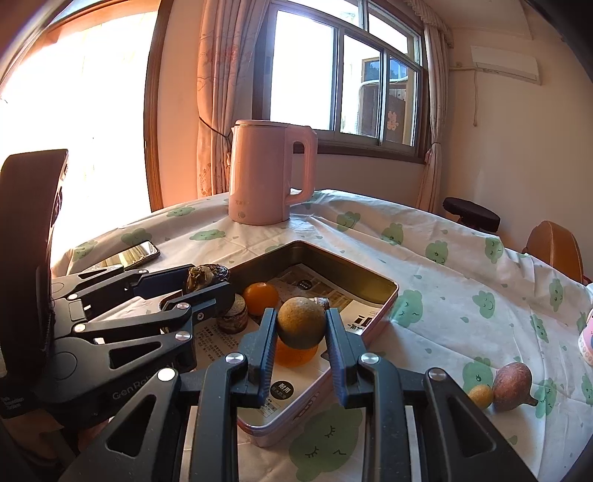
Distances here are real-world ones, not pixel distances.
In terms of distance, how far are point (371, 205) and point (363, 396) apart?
1.397ft

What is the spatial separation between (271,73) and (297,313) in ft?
4.225

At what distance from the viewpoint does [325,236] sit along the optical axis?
0.411 meters

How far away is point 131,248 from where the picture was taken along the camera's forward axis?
332 mm

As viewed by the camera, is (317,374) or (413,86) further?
(413,86)

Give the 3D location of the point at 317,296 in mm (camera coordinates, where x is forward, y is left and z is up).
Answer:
(269, -21, -48)

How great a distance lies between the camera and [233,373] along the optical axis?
0.070 meters

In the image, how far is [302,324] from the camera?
0.340ft

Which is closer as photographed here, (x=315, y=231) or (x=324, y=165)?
(x=315, y=231)

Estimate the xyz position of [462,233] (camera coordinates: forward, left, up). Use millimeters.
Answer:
(343, -304, 40)

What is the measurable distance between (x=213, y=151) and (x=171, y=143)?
22.3 centimetres

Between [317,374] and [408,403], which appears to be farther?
[317,374]

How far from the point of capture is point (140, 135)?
2.445ft

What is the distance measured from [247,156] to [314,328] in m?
0.385

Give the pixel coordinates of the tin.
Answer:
(386,297)

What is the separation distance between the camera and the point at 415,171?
1892mm

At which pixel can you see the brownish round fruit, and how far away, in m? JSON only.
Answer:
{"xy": [301, 323], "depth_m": 0.104}

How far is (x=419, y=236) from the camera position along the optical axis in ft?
1.226

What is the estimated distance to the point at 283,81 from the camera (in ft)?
3.407

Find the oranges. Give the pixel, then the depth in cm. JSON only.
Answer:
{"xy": [261, 297], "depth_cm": 22.3}
